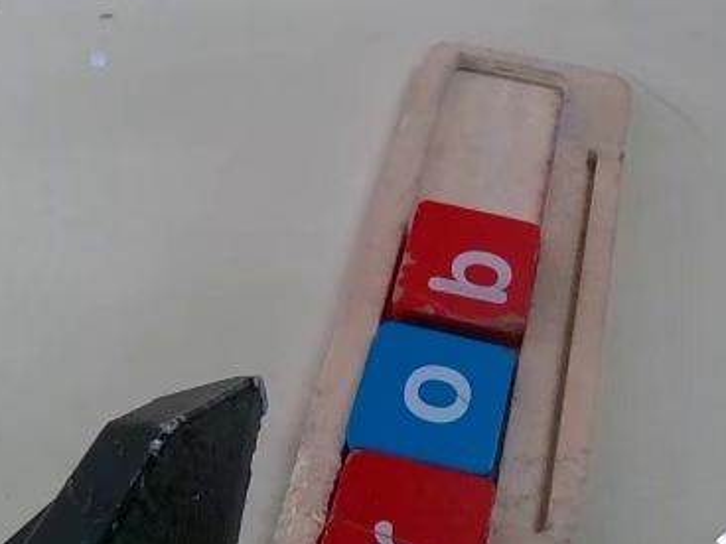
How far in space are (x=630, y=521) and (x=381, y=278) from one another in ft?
0.255

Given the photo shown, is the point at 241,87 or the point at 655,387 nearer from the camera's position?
the point at 655,387

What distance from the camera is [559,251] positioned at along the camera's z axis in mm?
189

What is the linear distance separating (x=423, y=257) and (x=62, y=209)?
90mm

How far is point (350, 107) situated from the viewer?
0.219m

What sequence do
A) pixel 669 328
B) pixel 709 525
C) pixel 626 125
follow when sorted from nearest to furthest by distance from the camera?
1. pixel 709 525
2. pixel 669 328
3. pixel 626 125

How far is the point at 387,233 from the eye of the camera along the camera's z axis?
0.630 feet

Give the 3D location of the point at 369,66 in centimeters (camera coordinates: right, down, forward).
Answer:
(0.3, -5.8, 22.7)

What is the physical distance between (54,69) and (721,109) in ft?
0.609

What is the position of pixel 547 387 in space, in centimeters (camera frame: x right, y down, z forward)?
(4.1, 2.5, 16.8)

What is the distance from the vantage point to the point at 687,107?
0.717ft

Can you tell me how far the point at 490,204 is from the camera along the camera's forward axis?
0.198 m

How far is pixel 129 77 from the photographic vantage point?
8.86 inches

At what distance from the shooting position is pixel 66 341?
18.2 centimetres

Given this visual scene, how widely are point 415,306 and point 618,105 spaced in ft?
0.295

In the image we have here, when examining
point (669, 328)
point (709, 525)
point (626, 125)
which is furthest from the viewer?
point (626, 125)

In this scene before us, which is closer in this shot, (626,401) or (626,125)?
(626,401)

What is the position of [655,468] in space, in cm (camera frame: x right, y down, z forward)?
(6.3, 4.2, 15.8)

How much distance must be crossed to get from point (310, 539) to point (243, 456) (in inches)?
2.45

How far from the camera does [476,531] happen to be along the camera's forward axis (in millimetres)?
146

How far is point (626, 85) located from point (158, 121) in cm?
12.8

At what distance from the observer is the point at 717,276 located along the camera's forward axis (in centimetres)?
18.6
